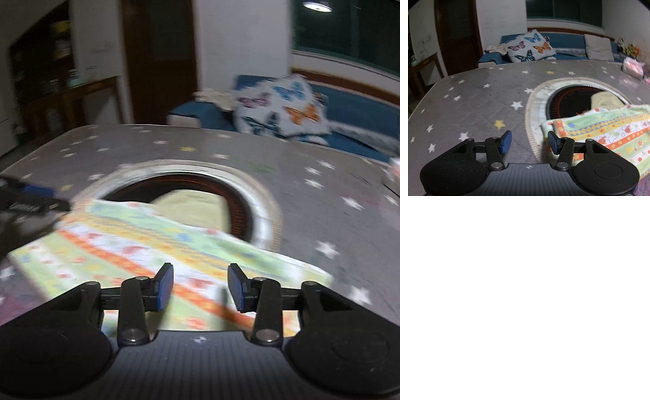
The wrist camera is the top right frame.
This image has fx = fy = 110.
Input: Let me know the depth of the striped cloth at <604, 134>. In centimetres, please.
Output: About 15.6 centimetres from the camera.
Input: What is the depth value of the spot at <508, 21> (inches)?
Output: It's about 54.2 inches away.
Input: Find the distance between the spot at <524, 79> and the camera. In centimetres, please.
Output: Estimated at 33.7 centimetres.
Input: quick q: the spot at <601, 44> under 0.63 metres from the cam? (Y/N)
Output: N.
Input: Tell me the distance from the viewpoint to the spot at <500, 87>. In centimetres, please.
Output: 30.9 centimetres.
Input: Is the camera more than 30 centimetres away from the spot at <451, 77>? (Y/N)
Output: Y.
